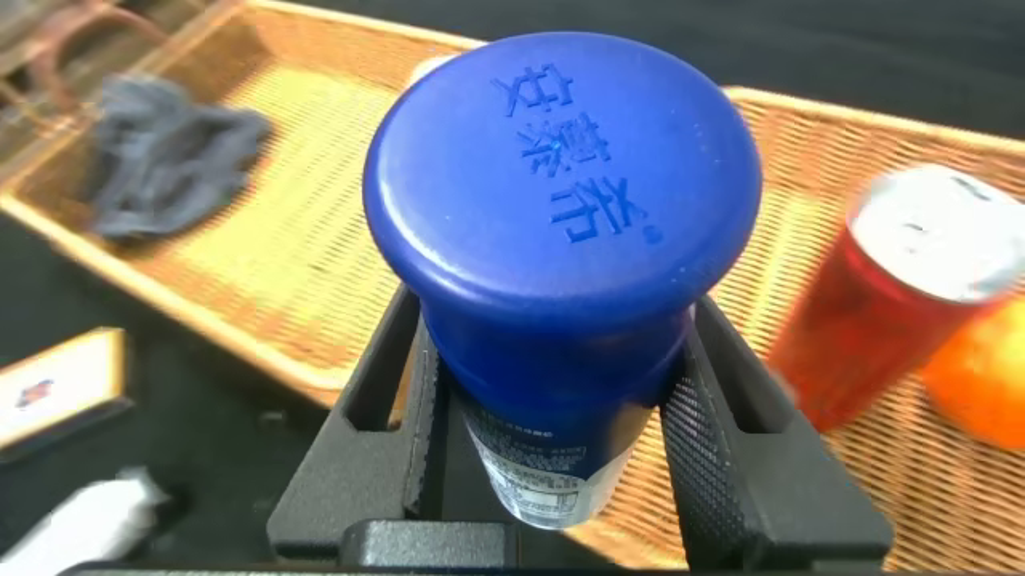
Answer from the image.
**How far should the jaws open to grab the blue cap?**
51 mm

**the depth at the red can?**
172 mm

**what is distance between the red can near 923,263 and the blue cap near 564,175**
169 mm

